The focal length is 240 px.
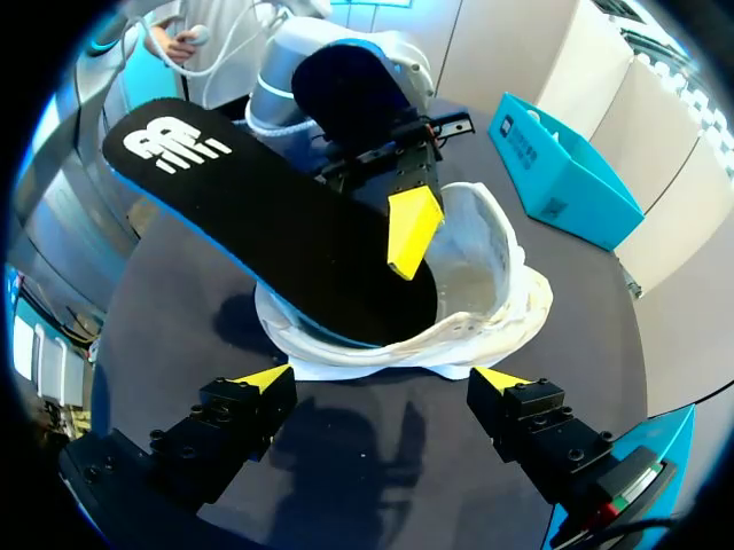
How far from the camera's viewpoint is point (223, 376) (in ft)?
0.607

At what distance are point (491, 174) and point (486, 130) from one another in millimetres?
276

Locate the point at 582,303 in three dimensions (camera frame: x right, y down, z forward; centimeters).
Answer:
(32.2, 3.4, 29.2)

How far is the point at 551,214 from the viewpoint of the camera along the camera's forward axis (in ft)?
1.146

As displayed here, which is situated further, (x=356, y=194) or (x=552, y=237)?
(x=552, y=237)

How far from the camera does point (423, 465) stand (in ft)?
0.568

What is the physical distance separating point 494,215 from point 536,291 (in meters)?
0.136

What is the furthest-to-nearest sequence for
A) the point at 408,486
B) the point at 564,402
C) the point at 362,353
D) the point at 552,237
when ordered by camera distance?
the point at 552,237 > the point at 564,402 > the point at 408,486 > the point at 362,353

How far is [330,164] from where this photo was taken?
0.164m

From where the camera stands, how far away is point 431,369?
21.0cm

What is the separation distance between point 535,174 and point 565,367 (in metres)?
0.325

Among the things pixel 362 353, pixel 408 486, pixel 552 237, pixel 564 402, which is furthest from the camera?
pixel 552 237

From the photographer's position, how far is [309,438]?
0.174 metres

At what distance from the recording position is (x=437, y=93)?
1343mm

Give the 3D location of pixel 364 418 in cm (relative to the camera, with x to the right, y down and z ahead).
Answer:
(-1.7, 12.2, 19.0)

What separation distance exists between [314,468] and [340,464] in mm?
23

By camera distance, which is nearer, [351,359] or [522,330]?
[351,359]

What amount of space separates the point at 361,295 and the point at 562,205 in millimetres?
412

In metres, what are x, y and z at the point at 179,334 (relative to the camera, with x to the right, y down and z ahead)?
(-0.225, 0.058, 0.193)

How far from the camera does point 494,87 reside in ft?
3.576

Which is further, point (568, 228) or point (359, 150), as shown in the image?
point (568, 228)

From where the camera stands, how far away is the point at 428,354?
0.500ft

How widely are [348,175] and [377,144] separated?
1.25 inches
